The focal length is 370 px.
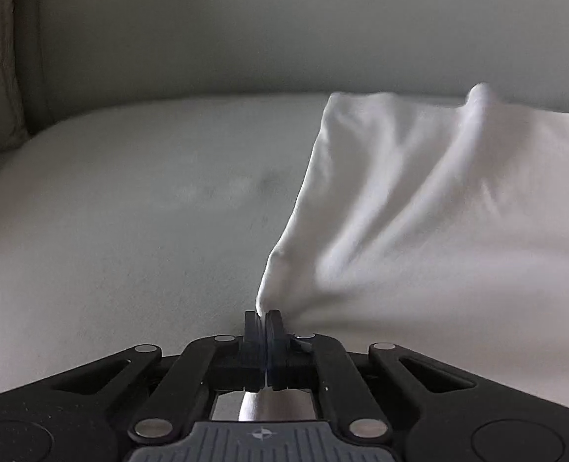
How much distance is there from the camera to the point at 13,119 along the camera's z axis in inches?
15.22

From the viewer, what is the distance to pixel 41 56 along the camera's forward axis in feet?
1.241

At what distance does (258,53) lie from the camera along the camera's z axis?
297 mm

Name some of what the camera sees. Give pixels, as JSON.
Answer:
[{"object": "white cloth", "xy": [458, 232]}]

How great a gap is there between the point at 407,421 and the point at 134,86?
38.9cm

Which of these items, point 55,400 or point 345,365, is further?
point 345,365

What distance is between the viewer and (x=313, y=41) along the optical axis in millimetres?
277

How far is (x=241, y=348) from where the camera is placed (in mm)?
100

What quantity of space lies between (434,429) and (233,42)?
0.326 meters

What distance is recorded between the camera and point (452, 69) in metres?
0.249

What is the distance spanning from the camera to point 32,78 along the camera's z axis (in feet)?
1.304

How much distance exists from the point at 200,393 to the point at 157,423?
0.015m

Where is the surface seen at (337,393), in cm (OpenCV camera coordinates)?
(1.2, 3.5, 7.3)

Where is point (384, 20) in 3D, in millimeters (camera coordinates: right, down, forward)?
(82, -167, 252)

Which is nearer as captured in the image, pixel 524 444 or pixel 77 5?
pixel 524 444

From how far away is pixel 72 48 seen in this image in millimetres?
356

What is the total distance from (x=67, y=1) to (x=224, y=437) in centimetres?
49.2
